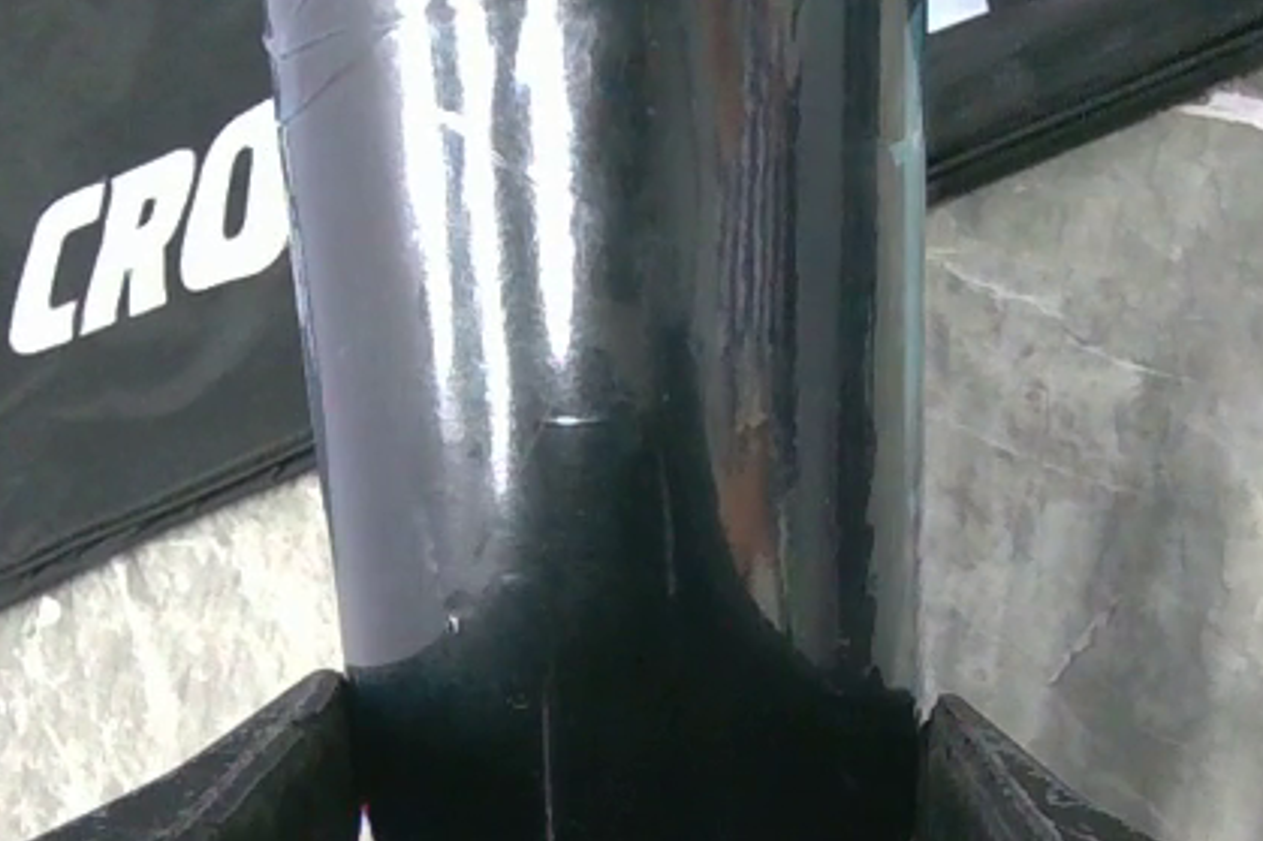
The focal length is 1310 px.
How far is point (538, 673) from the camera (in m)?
0.120
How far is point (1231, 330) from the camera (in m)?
0.242
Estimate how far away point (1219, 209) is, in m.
0.246
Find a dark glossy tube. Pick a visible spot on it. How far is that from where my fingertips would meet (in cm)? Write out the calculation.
Where the fingertips would meet: pixel (651, 718), depth ≈ 14.9 cm
Dark glossy tube: pixel (598, 16), depth ≈ 10.4 cm
Forward = object depth - fingertip depth = 10.4 - 14.9 = -4.5 cm
Right of the fingertips ≈ -0.2 cm
Down from the fingertips ≈ -6.1 cm
Straight-line distance = sqrt(forward^2 + right^2 + down^2) = sqrt((-4.5)^2 + (-0.2)^2 + (-6.1)^2) = 7.6 cm
